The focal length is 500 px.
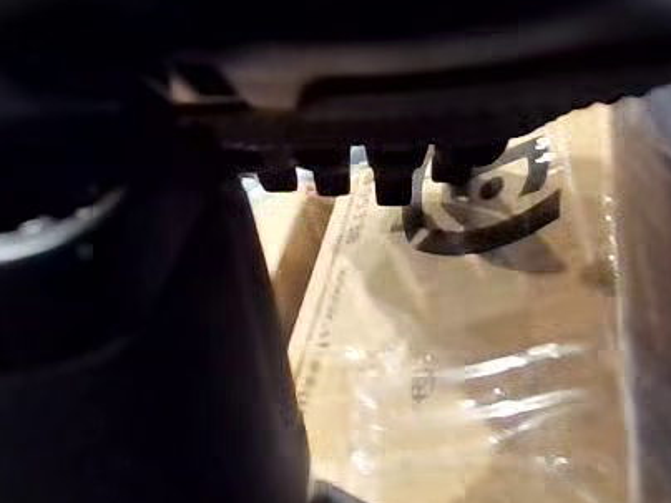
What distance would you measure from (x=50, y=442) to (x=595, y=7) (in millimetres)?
68

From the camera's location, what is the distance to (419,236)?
0.542 feet

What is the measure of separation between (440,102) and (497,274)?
0.094 m

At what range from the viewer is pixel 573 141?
14.7cm

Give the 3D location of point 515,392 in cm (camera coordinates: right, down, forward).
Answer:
(4.4, 3.4, 12.6)

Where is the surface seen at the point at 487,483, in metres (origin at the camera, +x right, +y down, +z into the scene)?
(0.035, 0.053, 0.120)

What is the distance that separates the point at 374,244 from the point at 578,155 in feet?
0.225

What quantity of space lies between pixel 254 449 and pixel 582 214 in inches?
4.38

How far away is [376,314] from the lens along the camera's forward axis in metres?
0.160

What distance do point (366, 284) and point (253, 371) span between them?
0.109 metres

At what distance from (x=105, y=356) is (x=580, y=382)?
4.24 inches

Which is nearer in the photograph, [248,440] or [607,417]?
[248,440]

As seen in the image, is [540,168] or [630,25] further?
[540,168]

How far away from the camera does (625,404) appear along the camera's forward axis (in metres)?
0.112

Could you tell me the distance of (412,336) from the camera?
0.149 m

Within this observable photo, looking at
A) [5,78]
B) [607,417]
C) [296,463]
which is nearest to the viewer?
[5,78]

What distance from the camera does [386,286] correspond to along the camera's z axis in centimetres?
16.3

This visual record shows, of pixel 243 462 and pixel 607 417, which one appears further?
pixel 607 417

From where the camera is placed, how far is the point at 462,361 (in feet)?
0.449

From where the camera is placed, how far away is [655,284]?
0.124 meters

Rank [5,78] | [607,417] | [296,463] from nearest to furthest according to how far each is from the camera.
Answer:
[5,78]
[296,463]
[607,417]

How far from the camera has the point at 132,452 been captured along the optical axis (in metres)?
0.051

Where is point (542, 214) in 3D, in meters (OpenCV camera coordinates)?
(0.058, -0.010, 0.143)
